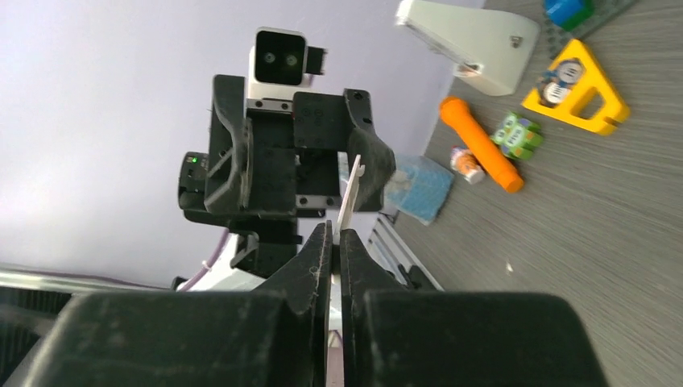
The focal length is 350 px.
The estimated depth of point <145, 89> from the camera is 630 millimetres.
The estimated depth of point <513, 218> from the camera is 470 millimetres.
The estimated depth of point <38, 276> from the camera is 685 millimetres.
The estimated depth of point <152, 19> from the camera is 595 millimetres.
The estimated depth of point <399, 183> from the camera is 605 millimetres.
The estimated depth of point <283, 285> from the camera is 83 millimetres.
Point <156, 221> lies at roughly 719 millimetres from the camera.
